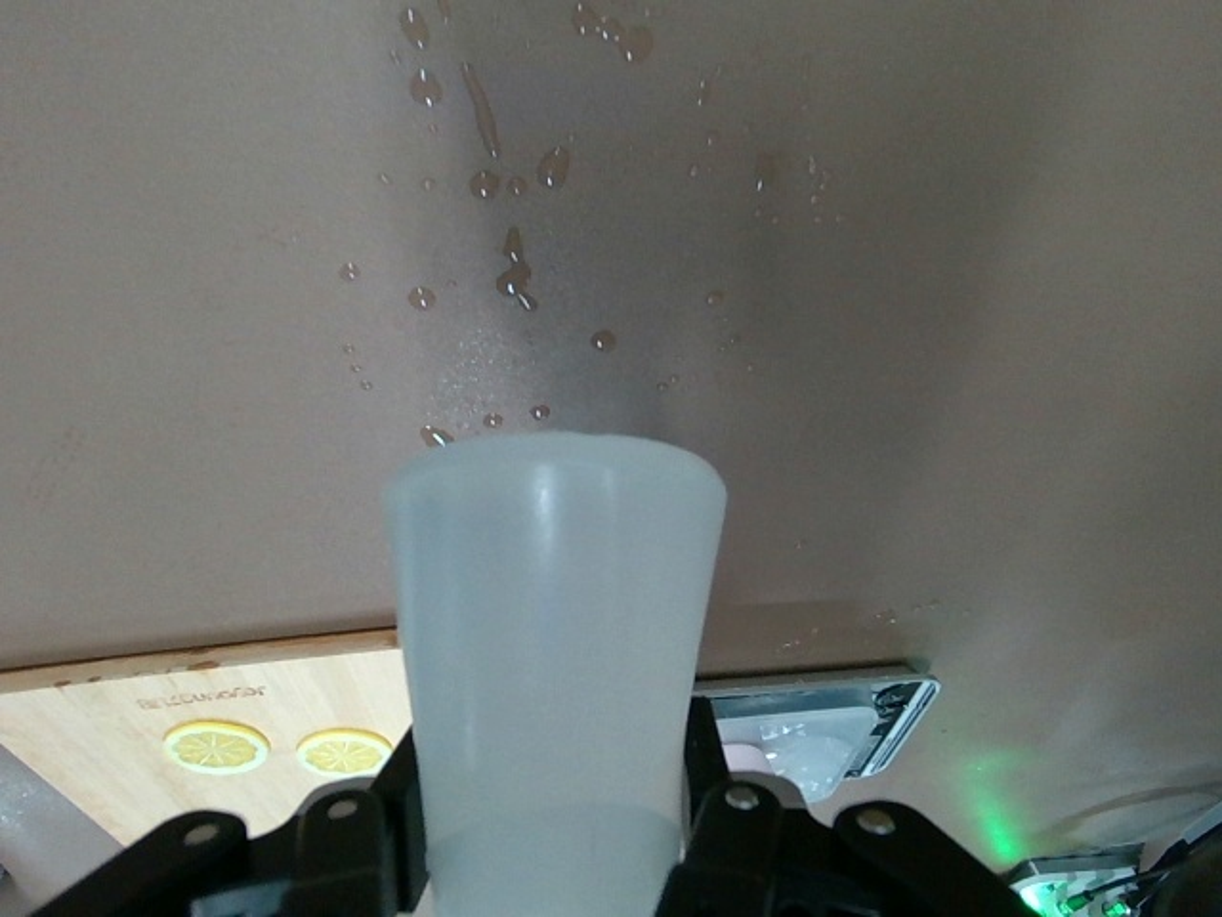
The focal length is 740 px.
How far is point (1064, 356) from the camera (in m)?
0.35
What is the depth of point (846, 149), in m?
0.27
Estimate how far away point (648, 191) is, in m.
0.27
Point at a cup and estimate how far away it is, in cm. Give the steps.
Location: (558, 553)
Edges: (407, 674), (694, 674)
Span in pixels = 694 - 407 = 287 px
Actual span: about 5.3 cm
Distance from the camera = focal length * actual span / span in pixels = 740 * 5.3 / 287 = 13.7 cm
